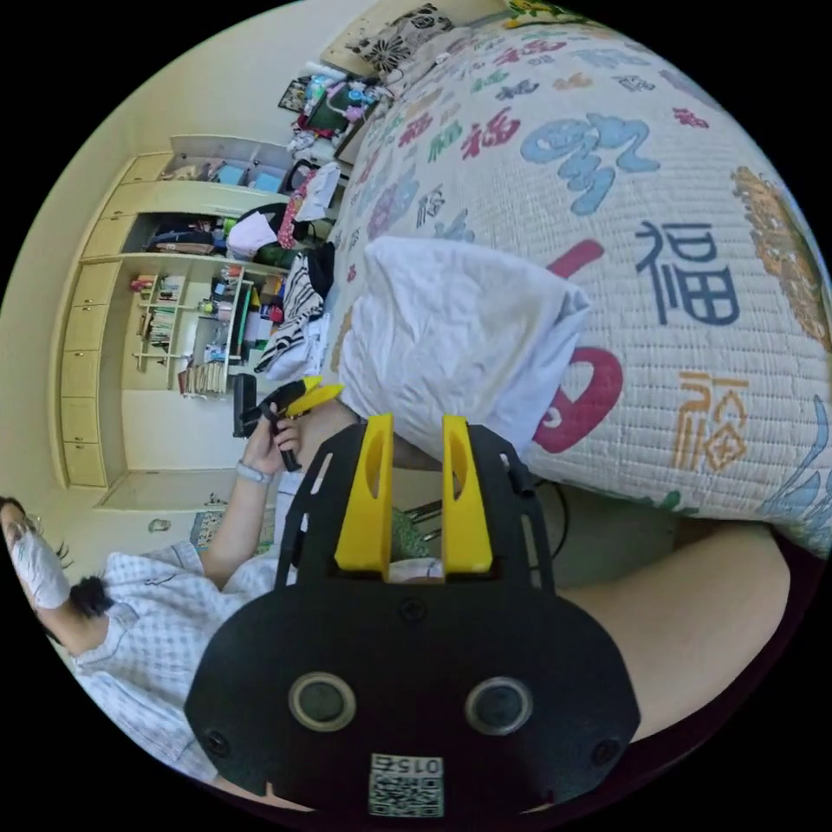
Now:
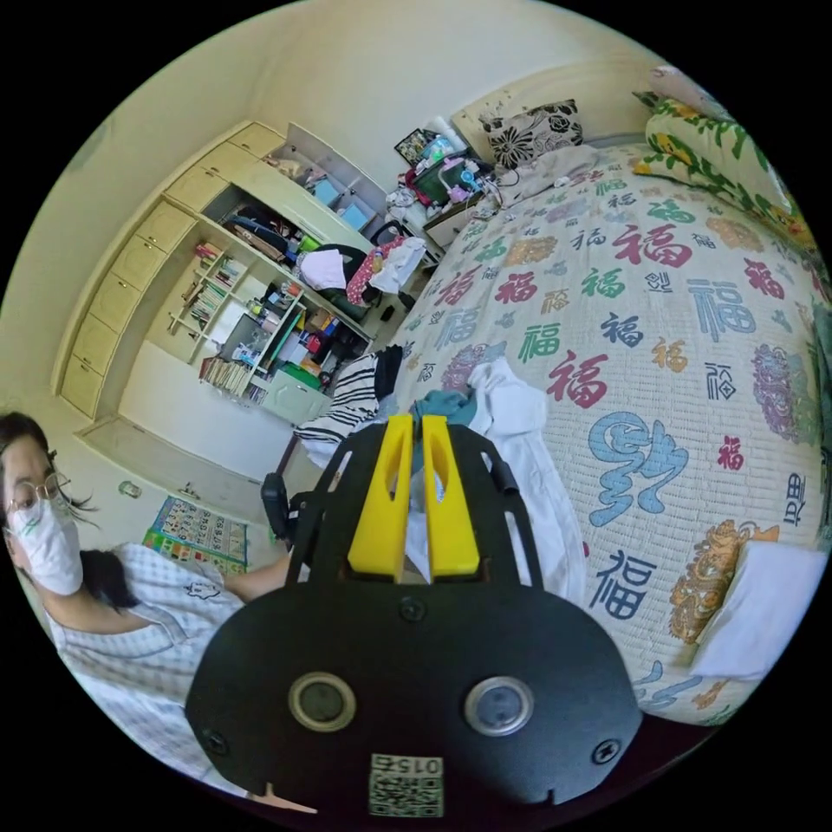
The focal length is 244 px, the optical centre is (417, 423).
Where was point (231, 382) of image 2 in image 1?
[211, 382]
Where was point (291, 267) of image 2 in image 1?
[224, 252]
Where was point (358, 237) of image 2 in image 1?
[276, 196]
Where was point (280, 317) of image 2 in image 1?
[231, 302]
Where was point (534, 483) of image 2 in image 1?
[481, 227]
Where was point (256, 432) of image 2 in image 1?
hidden
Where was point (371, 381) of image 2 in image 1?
[306, 278]
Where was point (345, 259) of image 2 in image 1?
[268, 217]
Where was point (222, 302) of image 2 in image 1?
[174, 318]
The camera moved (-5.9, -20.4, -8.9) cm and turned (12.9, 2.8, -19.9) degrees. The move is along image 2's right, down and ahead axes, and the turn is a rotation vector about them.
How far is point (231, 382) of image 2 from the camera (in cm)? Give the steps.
Same point in image 1: (211, 382)
Lens distortion: too large to triangulate
Depth by eye: about 161.2 cm
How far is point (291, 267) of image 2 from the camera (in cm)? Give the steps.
Same point in image 1: (224, 252)
Lens distortion: too large to triangulate
Depth by eye: about 171.4 cm
